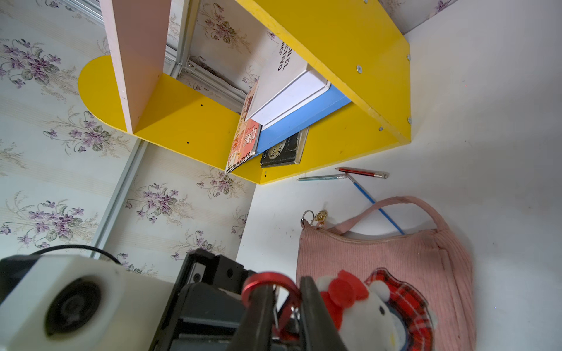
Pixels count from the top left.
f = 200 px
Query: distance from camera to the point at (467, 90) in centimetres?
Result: 26.9 centimetres
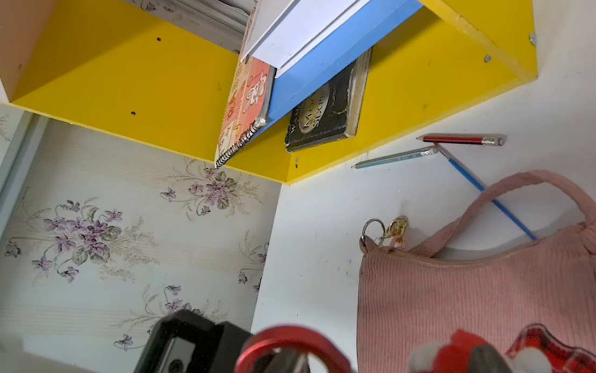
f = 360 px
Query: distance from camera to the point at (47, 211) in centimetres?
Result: 66.8 centimetres
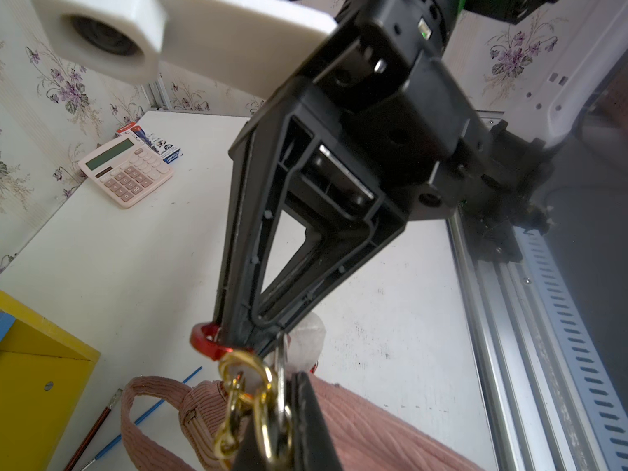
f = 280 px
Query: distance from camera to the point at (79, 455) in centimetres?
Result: 27.6 centimetres
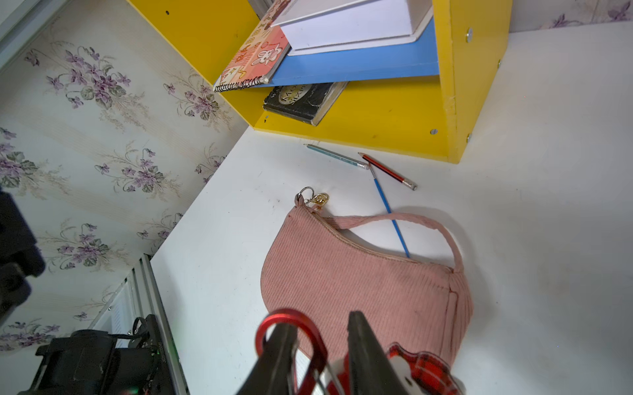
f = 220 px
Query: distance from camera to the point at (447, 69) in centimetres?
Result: 19.3 centimetres
